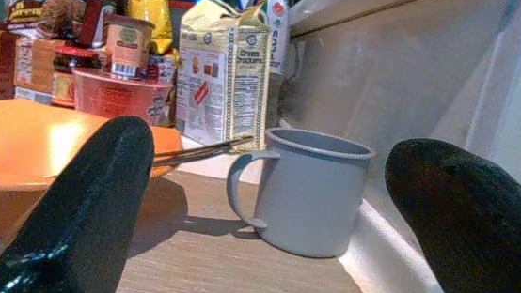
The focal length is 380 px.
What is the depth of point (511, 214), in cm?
6.6
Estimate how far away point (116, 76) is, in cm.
49.4
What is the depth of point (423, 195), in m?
0.088
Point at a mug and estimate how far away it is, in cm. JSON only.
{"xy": [308, 202], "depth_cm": 26.4}
